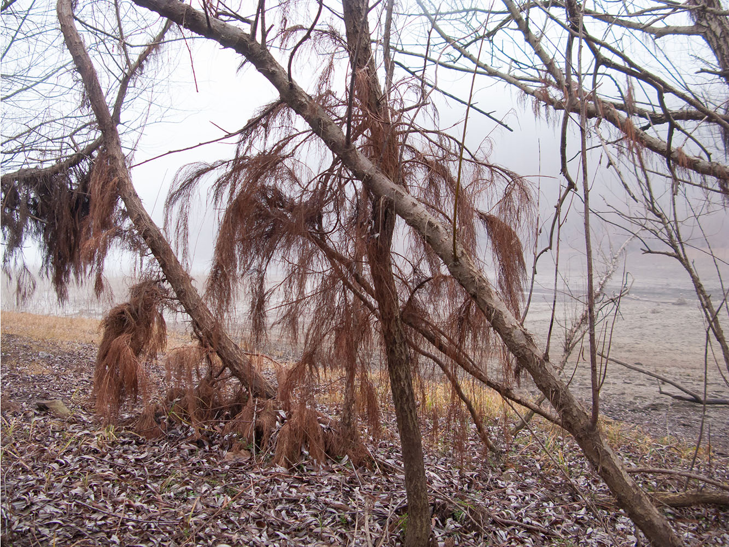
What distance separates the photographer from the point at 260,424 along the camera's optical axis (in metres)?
2.71

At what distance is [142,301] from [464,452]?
210cm

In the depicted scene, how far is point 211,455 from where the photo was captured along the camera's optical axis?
8.44 ft

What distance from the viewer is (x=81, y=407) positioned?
3217 mm

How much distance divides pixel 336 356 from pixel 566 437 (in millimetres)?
2314

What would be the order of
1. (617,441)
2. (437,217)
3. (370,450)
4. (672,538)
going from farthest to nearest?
(617,441)
(370,450)
(437,217)
(672,538)

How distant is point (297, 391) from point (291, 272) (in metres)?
0.81

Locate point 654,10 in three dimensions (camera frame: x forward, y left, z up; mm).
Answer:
(2816, -1752, 1588)

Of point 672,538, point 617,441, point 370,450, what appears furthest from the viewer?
point 617,441

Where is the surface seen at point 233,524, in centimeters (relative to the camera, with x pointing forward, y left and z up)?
(193, 54, -104)

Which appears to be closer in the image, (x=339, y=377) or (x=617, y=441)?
(x=339, y=377)

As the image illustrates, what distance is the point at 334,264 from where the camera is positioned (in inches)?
73.1

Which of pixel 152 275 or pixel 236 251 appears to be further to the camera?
pixel 152 275

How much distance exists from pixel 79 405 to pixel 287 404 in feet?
5.55

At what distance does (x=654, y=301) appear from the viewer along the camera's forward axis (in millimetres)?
4480

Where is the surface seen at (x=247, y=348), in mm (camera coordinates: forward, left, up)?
(2732, 685, -437)

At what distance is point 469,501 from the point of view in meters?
2.22

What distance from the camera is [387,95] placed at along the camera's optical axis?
1782mm

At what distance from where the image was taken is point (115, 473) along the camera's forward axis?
224 cm

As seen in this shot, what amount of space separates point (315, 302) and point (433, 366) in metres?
0.62

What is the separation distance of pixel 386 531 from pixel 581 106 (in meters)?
1.65

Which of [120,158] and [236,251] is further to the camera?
[120,158]

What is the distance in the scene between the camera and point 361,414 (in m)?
2.87
